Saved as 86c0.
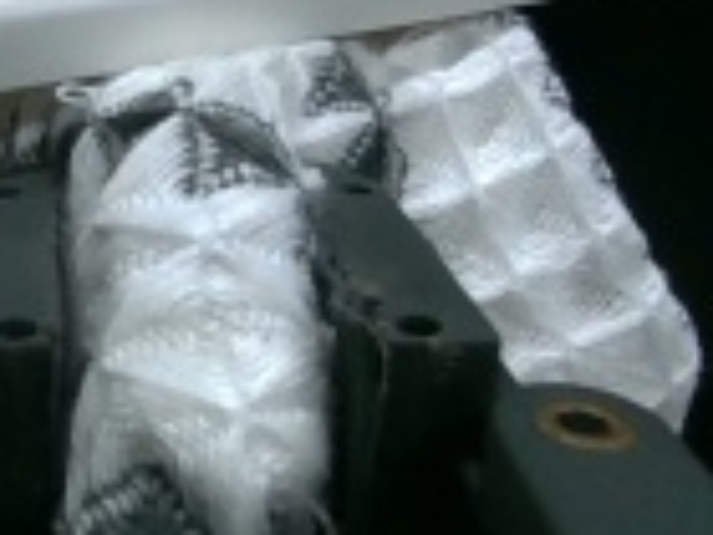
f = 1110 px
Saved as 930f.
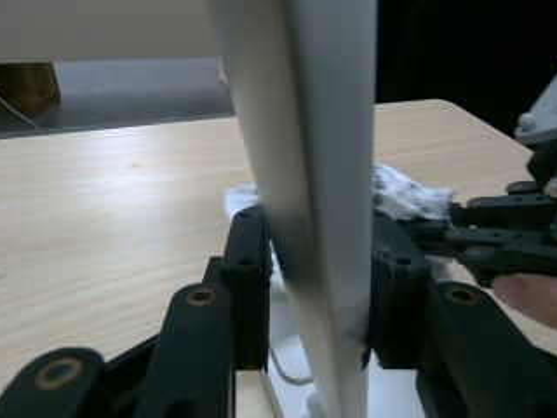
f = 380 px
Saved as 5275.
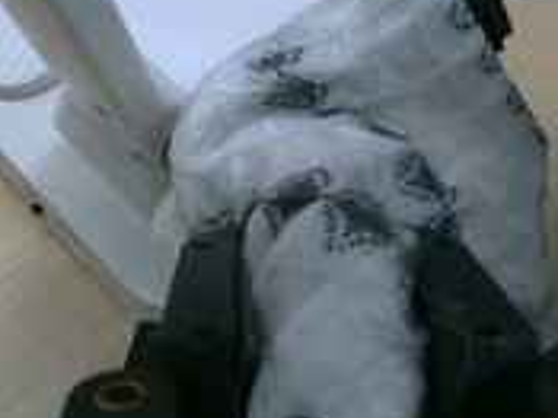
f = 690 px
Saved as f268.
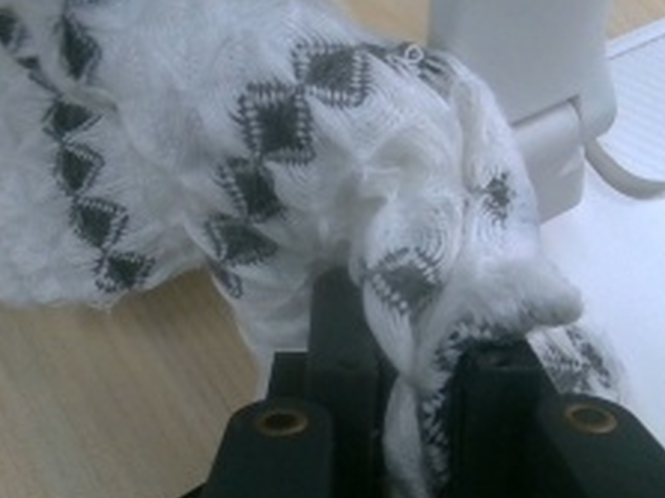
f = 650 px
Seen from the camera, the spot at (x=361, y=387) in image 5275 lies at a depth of 74 millimeters.
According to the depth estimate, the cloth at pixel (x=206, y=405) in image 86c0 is 78 millimeters from the camera.
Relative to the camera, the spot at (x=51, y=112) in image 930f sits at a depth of 1723 millimeters.
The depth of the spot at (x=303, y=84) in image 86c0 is 103 millimeters.
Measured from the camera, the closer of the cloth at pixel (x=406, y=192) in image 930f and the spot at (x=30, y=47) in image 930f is the cloth at pixel (x=406, y=192) in image 930f.
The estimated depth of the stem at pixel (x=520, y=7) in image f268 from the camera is 108 millimeters.
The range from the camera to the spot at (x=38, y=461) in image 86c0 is 76 millimeters.
